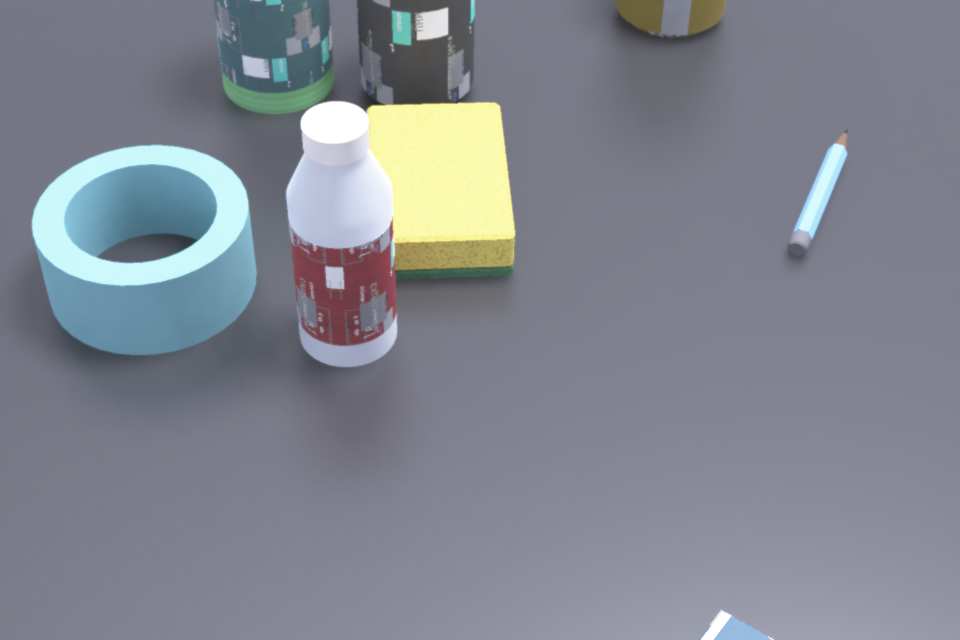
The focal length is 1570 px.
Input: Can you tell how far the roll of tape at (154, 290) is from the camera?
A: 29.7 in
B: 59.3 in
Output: A
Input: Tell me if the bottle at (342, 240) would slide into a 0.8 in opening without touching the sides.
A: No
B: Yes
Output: A
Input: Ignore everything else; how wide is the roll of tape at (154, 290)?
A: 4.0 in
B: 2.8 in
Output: A
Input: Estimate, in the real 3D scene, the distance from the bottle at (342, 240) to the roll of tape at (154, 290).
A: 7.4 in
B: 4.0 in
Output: B
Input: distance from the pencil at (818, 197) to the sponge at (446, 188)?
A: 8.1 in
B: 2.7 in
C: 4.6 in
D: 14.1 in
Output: A
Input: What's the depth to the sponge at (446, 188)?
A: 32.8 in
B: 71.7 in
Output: A
